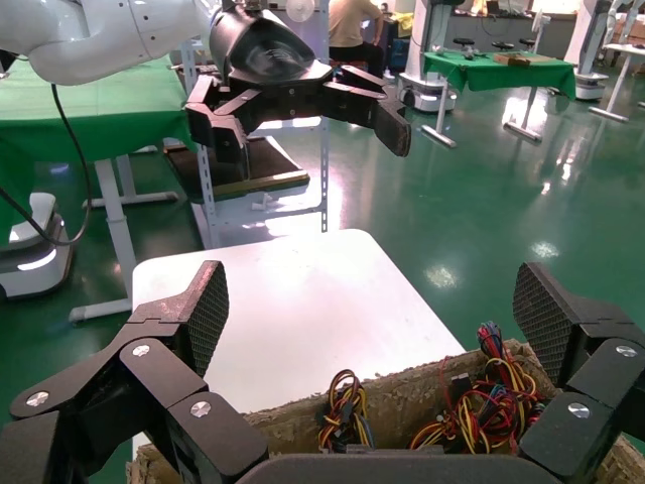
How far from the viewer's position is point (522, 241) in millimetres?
2324

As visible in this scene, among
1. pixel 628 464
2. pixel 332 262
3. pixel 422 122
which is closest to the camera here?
pixel 628 464

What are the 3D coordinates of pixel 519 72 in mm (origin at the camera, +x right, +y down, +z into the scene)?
(1526, -1316, 3337)

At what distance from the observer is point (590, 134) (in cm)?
376.2

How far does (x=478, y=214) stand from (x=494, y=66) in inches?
55.98

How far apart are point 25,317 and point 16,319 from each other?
0.095 ft

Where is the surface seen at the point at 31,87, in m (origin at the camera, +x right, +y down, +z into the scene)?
(-0.943, -0.502, 1.461)

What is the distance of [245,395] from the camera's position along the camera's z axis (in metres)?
0.706

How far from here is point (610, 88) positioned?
5127 mm

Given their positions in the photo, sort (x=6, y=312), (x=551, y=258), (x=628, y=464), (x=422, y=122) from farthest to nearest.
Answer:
1. (x=422, y=122)
2. (x=551, y=258)
3. (x=6, y=312)
4. (x=628, y=464)

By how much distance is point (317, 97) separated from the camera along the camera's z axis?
0.331 m

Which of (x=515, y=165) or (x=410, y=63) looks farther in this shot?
(x=410, y=63)

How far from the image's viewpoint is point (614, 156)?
3.354 m

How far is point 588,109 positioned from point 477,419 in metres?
5.052

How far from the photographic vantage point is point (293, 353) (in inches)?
30.94

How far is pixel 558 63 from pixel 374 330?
3559 mm

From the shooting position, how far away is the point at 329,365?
2.505 feet

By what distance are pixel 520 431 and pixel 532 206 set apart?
101.52 inches

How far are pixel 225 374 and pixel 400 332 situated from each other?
0.327m

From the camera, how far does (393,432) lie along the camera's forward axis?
43.8 centimetres

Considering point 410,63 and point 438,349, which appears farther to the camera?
point 410,63

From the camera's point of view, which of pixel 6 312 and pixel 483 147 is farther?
pixel 483 147

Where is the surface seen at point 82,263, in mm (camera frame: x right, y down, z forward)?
(-1072, 97, 1998)
